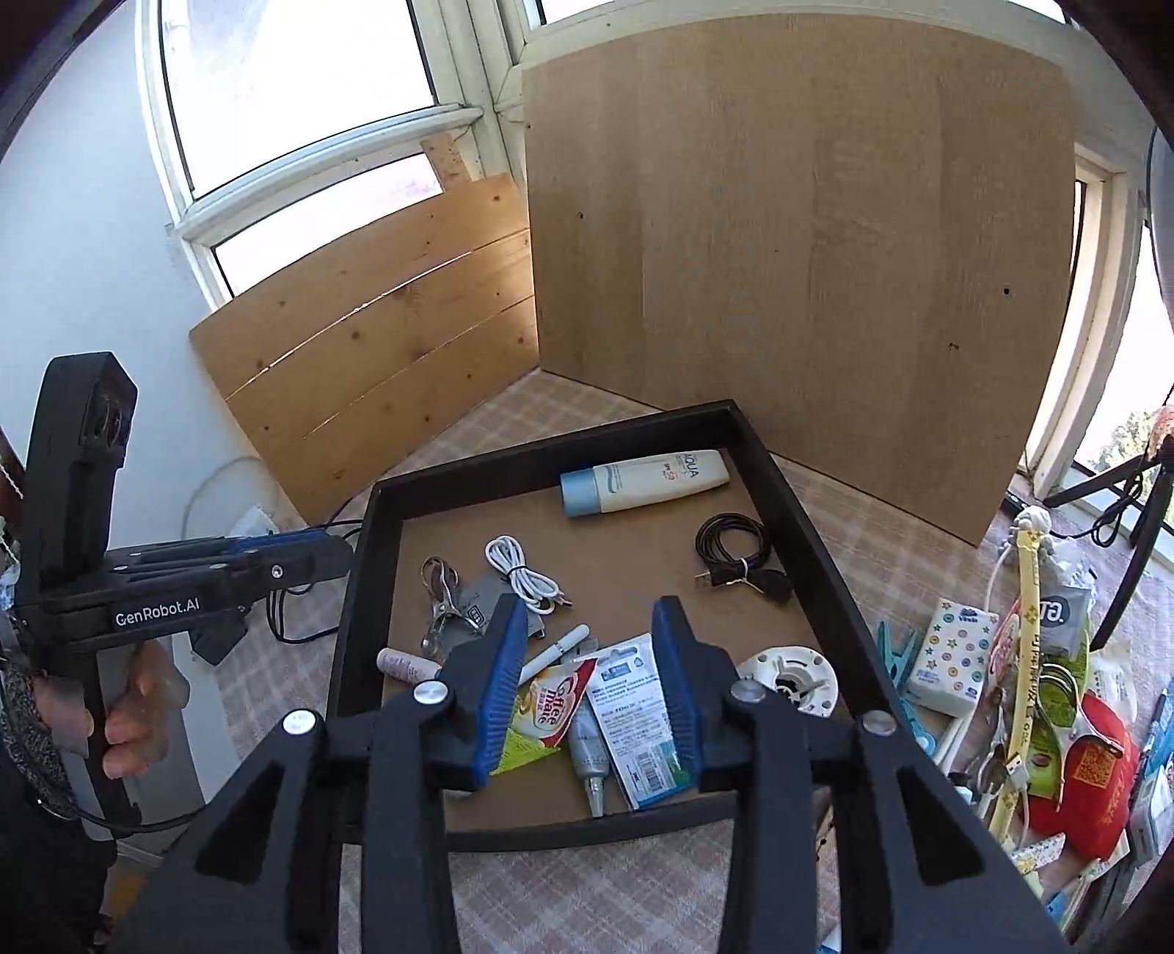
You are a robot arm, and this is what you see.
1. Taking the top-left corner as the origin, which would have the minimum y pixel coordinate, the Coffee-mate sachet seen at (547, 708) or the white sunscreen tube?
the white sunscreen tube
2. Copying the photo's arrangement of the white plug adapter and the Coffee-mate sachet seen at (547, 708) onto a shelf, which side would the Coffee-mate sachet seen at (547, 708) occupy, left or right?
left
3. A person stands opposite the camera, facing it. Is 'reach left from the tissue pack' the right advice for getting the white sunscreen tube?
no
4. Suppose you list the objects from nearest to farthest relative to the camera. Is the white sunscreen tube listed earlier than the tissue pack?
no
5. If the tissue pack and the white sunscreen tube swapped places, which one would move leftward in the picture, the tissue pack or the white sunscreen tube?
the tissue pack
6. Suppose someone pokes the white plug adapter so it slides left in the picture; does it go away from the centre or toward the centre of the frame?
toward the centre
